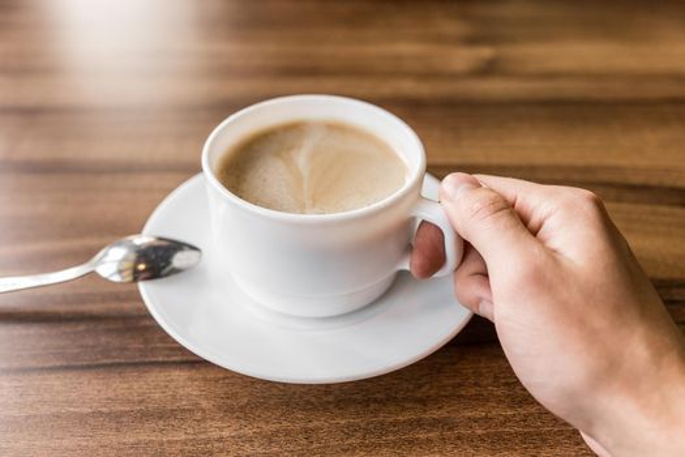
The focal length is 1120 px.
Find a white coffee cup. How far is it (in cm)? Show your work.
Pixel: (320, 242)
Edge pixels: (210, 213), (450, 226)
Apparent size = sqrt((450 - 210)^2 + (226 - 213)^2) = 240 px
Real size: about 10.0 cm
Distance from the camera = focal length * real size / apparent size = 1120 * 10.0 / 240 = 46.7 cm
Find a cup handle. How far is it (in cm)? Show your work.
Pixel: (448, 234)
Edge pixels: (426, 199), (449, 273)
Apparent size = sqrt((449 - 426)^2 + (273 - 199)^2) = 77 px
Real size: about 3.2 cm
Distance from the camera = focal length * real size / apparent size = 1120 * 3.2 / 77 = 46.5 cm
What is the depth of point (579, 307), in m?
0.413
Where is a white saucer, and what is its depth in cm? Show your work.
Pixel: (281, 334)
Edge pixels: (142, 282), (445, 342)
Apparent size = sqrt((445 - 142)^2 + (342 - 282)^2) = 309 px
Real size: about 12.9 cm
Distance from the camera = focal length * real size / apparent size = 1120 * 12.9 / 309 = 46.8 cm
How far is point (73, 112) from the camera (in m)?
0.630
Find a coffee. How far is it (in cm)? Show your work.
Pixel: (312, 169)
Edge pixels: (217, 167), (406, 169)
Apparent size = sqrt((406 - 217)^2 + (169 - 167)^2) = 189 px
Real size: about 8.7 cm
Distance from the camera = focal length * real size / apparent size = 1120 * 8.7 / 189 = 51.6 cm
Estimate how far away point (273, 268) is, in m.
0.462
